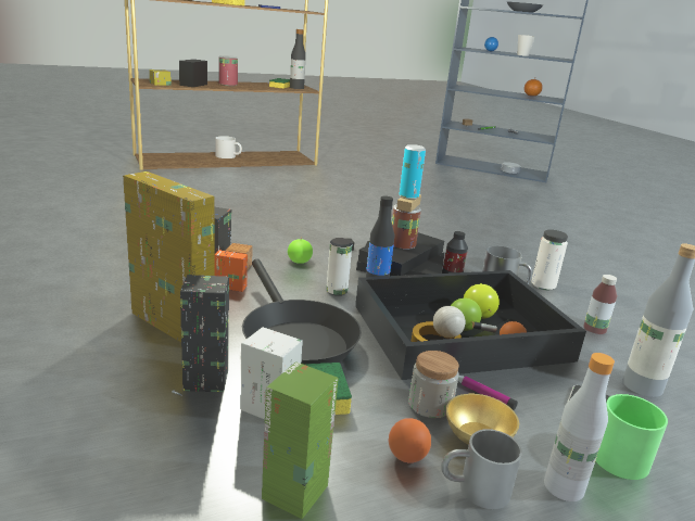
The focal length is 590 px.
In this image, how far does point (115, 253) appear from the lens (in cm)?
154.4

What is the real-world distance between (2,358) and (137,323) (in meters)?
0.249

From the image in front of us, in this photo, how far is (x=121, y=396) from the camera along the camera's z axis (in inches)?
39.78

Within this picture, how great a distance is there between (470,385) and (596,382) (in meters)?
0.325

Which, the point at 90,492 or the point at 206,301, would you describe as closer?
the point at 90,492

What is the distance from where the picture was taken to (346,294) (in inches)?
56.73

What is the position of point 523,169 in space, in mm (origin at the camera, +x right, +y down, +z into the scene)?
(833, -428, 2790)

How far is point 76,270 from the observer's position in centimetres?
143.2

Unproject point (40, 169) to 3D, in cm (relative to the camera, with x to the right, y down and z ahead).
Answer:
(-111.8, -33.1, 215.3)

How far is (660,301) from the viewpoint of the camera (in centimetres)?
109.2

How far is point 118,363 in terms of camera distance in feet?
3.607

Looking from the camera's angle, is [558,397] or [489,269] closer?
[558,397]

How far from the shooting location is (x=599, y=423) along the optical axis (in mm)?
825

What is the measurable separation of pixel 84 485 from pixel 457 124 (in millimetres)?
2362

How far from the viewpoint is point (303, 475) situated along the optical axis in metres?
0.776

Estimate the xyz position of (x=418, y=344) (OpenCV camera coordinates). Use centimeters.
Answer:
(13.3, 15.8, 110.9)

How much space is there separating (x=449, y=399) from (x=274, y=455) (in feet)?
1.166

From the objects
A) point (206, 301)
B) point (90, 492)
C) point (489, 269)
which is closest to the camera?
point (90, 492)

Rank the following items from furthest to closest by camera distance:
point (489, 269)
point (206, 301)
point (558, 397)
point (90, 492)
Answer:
point (489, 269) → point (558, 397) → point (206, 301) → point (90, 492)

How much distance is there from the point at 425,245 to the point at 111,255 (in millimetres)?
830

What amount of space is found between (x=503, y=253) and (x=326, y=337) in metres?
0.589

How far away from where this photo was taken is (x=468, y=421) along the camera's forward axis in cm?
102.1

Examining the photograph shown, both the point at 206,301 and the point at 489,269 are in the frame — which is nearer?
the point at 206,301
